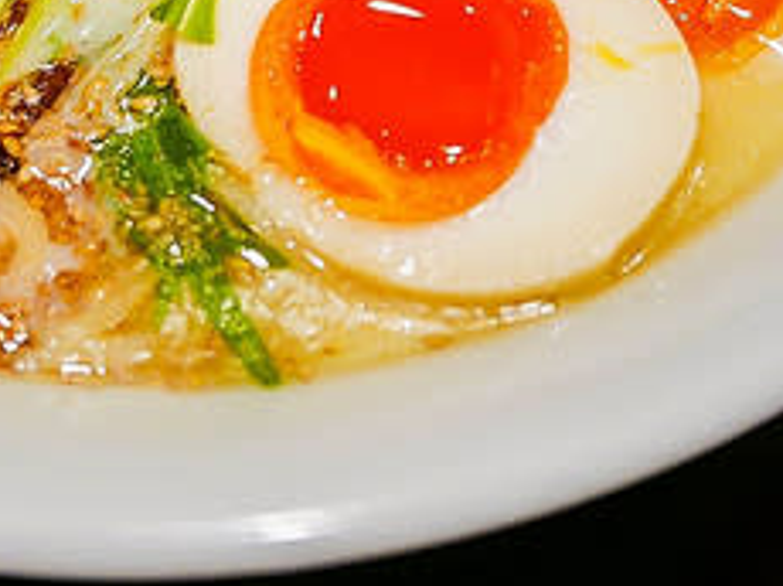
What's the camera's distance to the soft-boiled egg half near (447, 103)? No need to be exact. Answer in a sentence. Judging by eye, the soft-boiled egg half near (447, 103) is 10 inches from the camera.
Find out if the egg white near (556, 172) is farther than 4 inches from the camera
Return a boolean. True
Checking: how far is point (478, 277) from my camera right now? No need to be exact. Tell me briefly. The camera depth at point (478, 277) is 9 inches.
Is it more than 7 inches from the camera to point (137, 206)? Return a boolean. True
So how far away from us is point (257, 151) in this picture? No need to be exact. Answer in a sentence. Seen from the camera, point (257, 151) lies at a depth of 10 inches.
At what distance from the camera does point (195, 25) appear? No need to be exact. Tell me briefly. Point (195, 25) appears at a camera distance of 10 inches.
